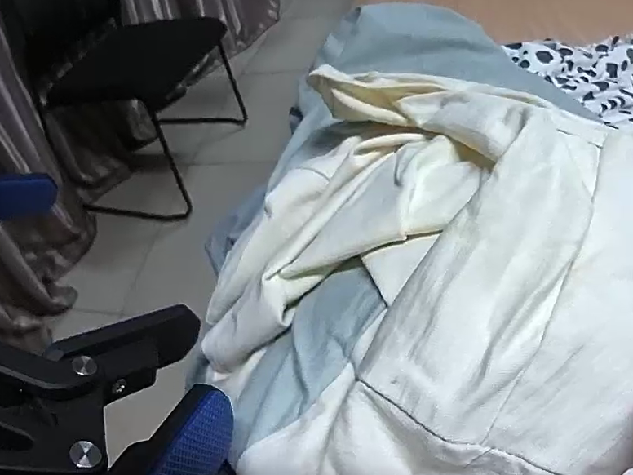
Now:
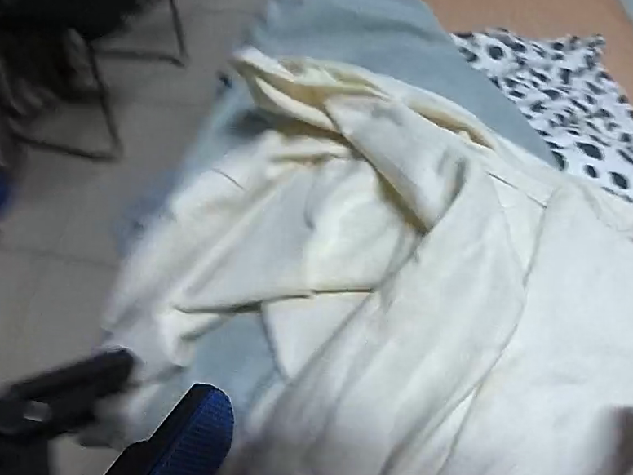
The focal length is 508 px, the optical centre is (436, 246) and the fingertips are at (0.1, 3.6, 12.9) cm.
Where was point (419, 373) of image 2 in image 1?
[509, 267]
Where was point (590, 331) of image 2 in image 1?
out of view
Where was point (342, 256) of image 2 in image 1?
[430, 204]
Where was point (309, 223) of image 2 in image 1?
[398, 183]
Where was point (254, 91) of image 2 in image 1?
[330, 104]
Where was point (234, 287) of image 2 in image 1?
[336, 246]
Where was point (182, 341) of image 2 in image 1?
[285, 305]
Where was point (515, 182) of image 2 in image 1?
[574, 131]
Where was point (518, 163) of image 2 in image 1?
[574, 121]
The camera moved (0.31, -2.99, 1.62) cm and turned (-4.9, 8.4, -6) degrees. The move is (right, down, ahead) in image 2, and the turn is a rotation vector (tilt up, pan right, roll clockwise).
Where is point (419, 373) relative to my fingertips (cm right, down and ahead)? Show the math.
Match in image 1: (509, 267)
Lens distortion: small
Without the rotation = (509, 267) rotated by (4.9, -8.4, 6) degrees = (434, 227)
Parallax in y = 227 - 373 = -146 px
Pixels from centre = 227 - 246 = -19 px
Depth = (focal length × move down - pixels from centre × move ahead) / parallax = (508 × (-2.99) - (-19) × 1.62) / (-146) = (-1518.92 - (-30.78)) / (-146) = -1488.14 / (-146) = 10.2 cm
Right of the camera = (x - centre x) × depth / focal length = (419 - 436) × 10.2 / 508 = -0.3 cm
Down from the camera = (y - centre y) × depth / focal length = (373 - 246) × 10.2 / 508 = 2.5 cm
Offset = (right, down, depth) - fingertips = (-0.3, 2.5, 10.2) - (0.1, 3.6, 12.9) = (-0.4, -1.1, -2.7) cm
If I closed now, would that point be between the fingertips? maybe
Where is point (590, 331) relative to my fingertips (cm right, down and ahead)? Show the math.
Match in image 1: out of view, so can't triangulate
Depth ≈ 12.2 cm
Right of the camera ≈ 3.9 cm
Down from the camera ≈ 2.1 cm
Offset = (right, down, depth) - fingertips = (3.9, 2.1, 12.2) - (0.1, 3.6, 12.9) = (3.8, -1.5, -0.7) cm
If I closed now, would that point be between the fingertips? maybe
